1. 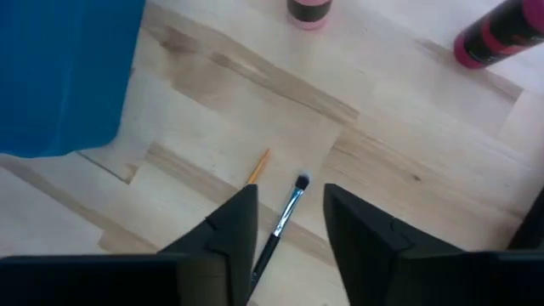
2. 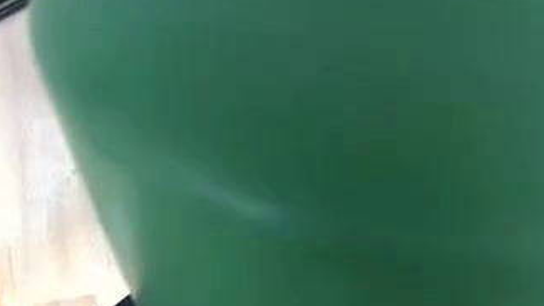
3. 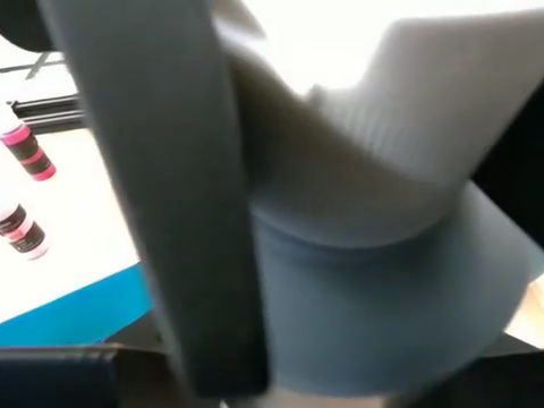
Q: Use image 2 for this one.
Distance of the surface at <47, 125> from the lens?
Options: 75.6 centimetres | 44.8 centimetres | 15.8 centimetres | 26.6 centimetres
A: 26.6 centimetres
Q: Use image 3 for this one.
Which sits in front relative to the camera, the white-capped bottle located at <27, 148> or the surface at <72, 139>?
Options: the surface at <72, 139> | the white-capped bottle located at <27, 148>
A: the white-capped bottle located at <27, 148>
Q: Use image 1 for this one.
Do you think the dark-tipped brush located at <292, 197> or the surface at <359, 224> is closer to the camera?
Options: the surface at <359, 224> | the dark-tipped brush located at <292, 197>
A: the surface at <359, 224>
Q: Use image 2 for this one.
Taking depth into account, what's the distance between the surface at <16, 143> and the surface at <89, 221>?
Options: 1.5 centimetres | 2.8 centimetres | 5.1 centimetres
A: 5.1 centimetres
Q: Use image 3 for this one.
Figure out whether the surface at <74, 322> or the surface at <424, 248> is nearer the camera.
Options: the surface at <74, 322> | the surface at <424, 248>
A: the surface at <424, 248>
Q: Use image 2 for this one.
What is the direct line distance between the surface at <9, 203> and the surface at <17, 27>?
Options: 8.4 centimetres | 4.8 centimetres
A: 8.4 centimetres
